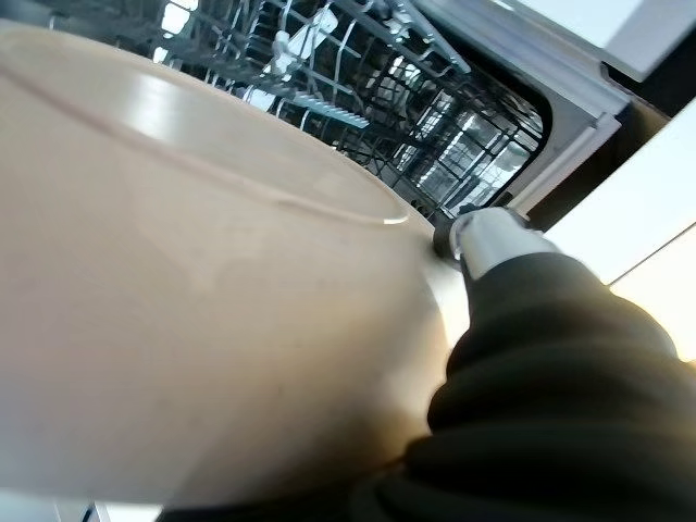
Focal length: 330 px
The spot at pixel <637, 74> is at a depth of 19.5 cm.
